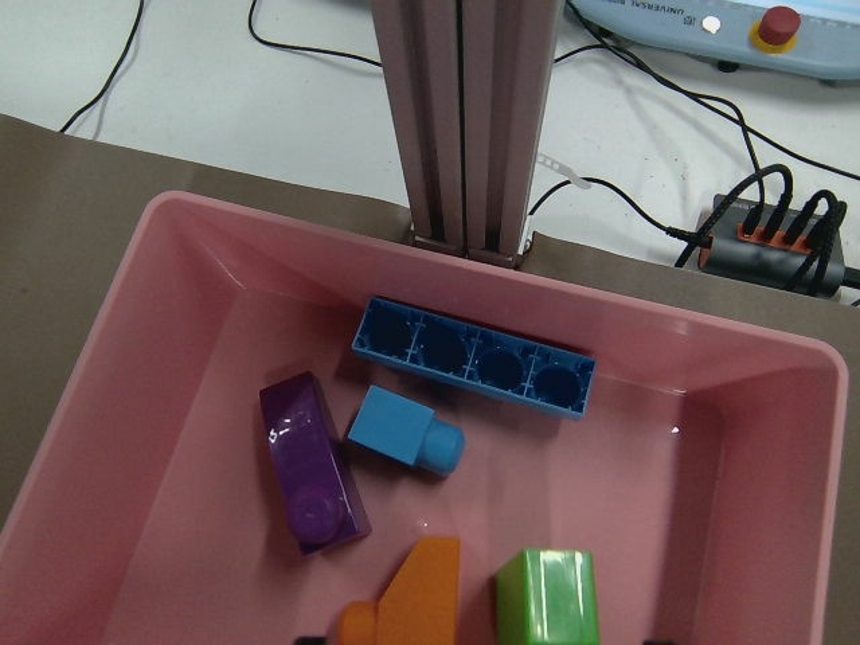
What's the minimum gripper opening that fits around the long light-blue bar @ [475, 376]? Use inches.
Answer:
approx. 1.3 in
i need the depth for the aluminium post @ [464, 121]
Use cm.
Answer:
approx. 25.2 cm
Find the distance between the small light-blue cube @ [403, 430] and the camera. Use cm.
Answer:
approx. 32.5 cm
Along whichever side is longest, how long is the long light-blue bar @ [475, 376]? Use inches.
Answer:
approx. 5.0 in
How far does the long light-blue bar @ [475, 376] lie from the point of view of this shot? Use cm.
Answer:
approx. 33.5 cm
